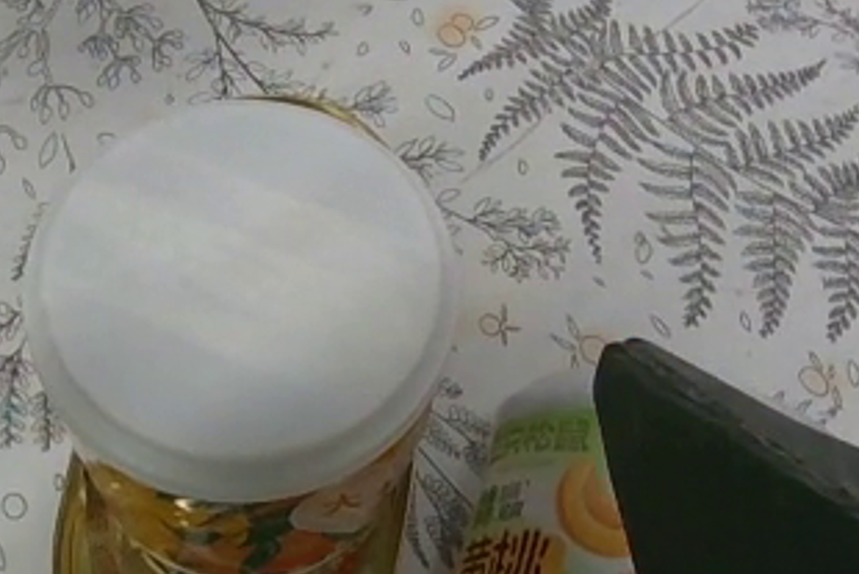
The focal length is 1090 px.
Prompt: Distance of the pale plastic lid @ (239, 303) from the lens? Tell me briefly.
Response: The camera sees the pale plastic lid @ (239, 303) at a depth of 158 millimeters.

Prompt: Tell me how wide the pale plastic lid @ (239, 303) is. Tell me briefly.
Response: Side to side, the width of the pale plastic lid @ (239, 303) is about 64 millimeters.

